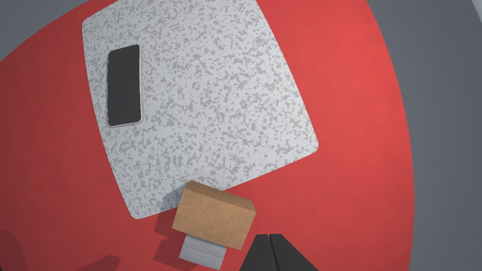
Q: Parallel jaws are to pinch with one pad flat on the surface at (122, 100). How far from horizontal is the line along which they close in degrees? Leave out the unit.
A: 90
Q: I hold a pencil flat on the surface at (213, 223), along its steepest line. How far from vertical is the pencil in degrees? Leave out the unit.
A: 90
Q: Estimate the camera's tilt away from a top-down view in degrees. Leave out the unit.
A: 4
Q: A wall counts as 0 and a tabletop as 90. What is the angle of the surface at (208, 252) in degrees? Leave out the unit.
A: 74
